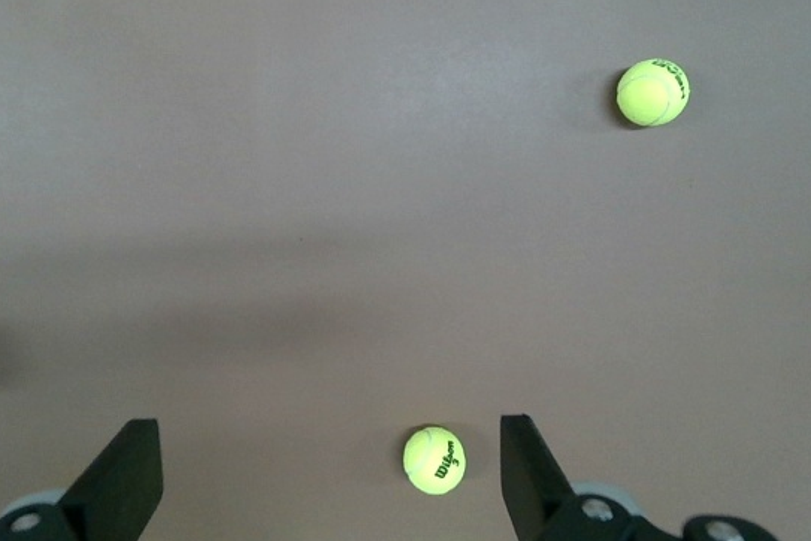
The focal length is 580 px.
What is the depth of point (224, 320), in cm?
65.6
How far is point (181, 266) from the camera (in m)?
0.649
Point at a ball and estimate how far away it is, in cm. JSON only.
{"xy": [653, 85], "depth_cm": 55.6}
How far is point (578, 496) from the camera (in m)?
0.110
